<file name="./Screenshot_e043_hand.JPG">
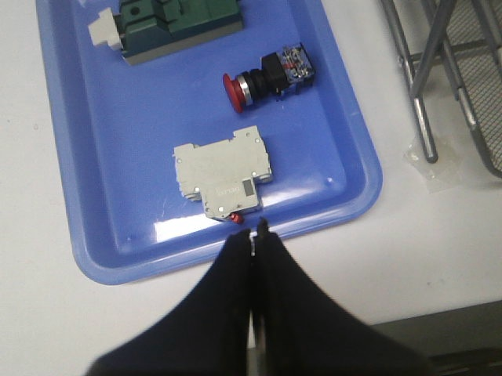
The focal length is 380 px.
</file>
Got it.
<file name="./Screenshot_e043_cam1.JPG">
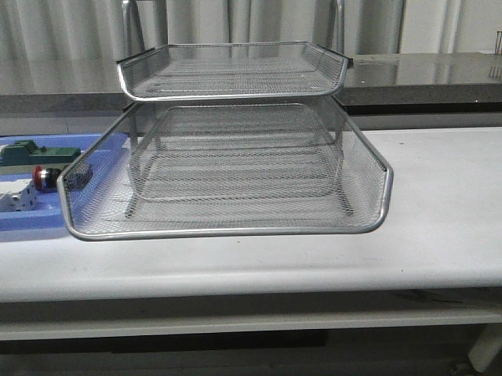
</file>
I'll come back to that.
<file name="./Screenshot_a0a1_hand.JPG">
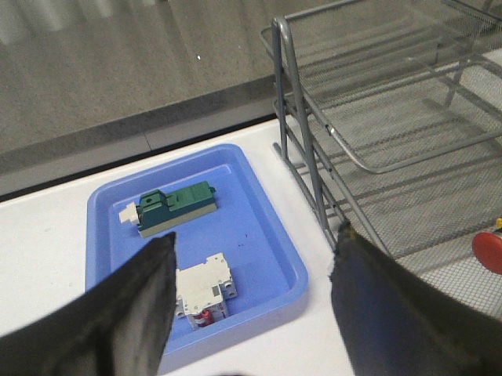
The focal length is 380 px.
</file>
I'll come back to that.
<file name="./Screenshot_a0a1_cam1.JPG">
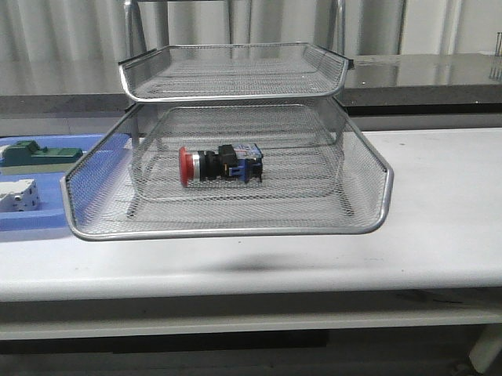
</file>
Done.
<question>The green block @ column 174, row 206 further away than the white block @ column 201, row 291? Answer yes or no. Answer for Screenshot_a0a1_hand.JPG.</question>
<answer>Yes</answer>
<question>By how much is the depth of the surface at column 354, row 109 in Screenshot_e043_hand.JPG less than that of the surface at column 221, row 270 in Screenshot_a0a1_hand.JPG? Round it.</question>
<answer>13 cm</answer>
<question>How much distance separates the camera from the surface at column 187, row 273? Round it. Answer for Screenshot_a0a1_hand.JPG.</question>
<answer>45 cm</answer>
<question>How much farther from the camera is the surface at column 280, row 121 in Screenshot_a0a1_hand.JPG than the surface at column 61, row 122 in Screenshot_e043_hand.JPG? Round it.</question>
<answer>23 cm</answer>
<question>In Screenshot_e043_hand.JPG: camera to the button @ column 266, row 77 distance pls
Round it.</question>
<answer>34 cm</answer>
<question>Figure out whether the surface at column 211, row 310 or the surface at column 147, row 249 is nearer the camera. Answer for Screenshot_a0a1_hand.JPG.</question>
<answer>The surface at column 147, row 249</answer>
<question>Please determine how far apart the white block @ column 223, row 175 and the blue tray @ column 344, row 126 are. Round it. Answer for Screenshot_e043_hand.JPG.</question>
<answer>11 cm</answer>
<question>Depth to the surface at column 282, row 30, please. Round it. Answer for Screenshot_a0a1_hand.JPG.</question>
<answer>40 cm</answer>
